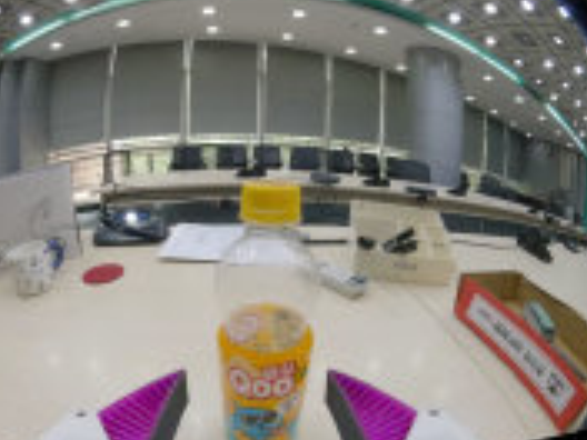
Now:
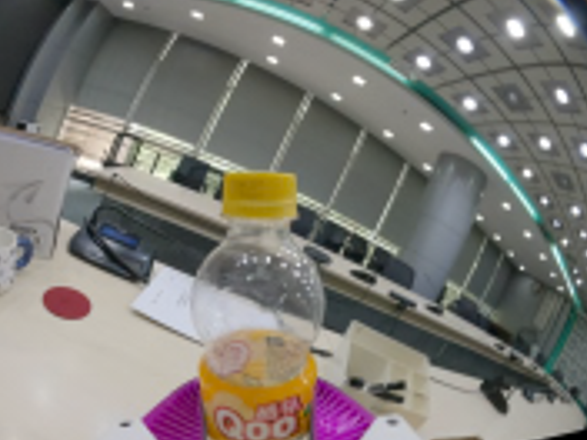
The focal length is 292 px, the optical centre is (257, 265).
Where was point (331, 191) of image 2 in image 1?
[324, 123]
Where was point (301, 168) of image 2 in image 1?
[287, 112]
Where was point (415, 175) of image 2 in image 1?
[393, 78]
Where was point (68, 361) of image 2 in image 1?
[113, 306]
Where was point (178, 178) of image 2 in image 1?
[176, 166]
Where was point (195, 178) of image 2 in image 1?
[191, 160]
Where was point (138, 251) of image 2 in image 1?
[152, 220]
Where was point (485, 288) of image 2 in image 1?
[503, 164]
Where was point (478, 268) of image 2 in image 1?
[489, 146]
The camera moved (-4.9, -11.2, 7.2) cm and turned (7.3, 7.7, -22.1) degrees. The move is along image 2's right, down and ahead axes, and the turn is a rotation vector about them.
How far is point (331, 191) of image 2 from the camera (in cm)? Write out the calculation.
Match in image 1: (324, 123)
Lens distortion: too large to triangulate
Depth ≈ 564.6 cm
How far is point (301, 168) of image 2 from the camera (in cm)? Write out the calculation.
Match in image 1: (287, 112)
Lens distortion: too large to triangulate
Depth ≈ 532.6 cm
